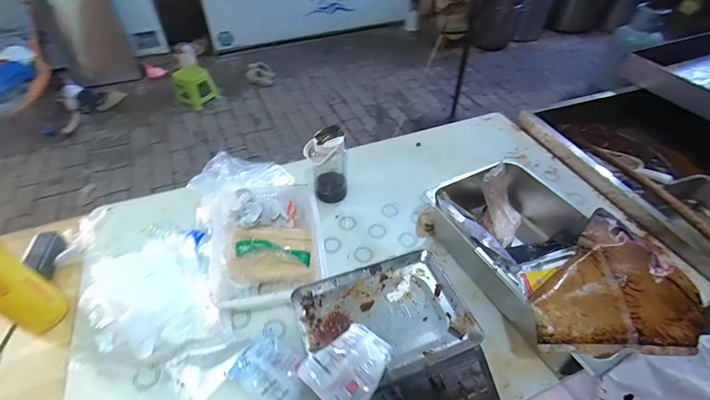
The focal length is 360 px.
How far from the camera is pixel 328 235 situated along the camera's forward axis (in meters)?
1.002

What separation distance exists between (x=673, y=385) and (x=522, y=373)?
41.7 centimetres

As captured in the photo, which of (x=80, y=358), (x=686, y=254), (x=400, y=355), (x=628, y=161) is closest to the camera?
(x=400, y=355)

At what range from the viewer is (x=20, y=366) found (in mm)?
781

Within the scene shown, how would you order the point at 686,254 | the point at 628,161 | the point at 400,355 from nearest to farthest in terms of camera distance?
the point at 400,355 → the point at 686,254 → the point at 628,161

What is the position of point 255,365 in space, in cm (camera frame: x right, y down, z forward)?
(-21.0, 34.8, 75.4)

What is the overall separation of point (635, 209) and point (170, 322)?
1281mm

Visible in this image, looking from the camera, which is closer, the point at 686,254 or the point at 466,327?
the point at 466,327

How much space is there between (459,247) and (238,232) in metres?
0.598

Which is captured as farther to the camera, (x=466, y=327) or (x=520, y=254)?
(x=520, y=254)

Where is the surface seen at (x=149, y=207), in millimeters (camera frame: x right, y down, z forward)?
(-608, 23, 1060)

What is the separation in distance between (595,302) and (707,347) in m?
0.404

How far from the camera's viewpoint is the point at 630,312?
2.205 feet

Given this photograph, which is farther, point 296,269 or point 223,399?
point 296,269

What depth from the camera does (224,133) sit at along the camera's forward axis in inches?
104.86

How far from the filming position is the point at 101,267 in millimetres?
859

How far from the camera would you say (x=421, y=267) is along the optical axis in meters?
0.817

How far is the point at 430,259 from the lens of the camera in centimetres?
82.5

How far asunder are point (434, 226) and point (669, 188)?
77.3cm

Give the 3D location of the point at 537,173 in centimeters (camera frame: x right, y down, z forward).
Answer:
(64.6, -9.2, 126.5)

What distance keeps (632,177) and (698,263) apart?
0.334 m

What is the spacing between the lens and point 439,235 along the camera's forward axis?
1.025 meters

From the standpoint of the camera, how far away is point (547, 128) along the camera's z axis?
1.256 metres
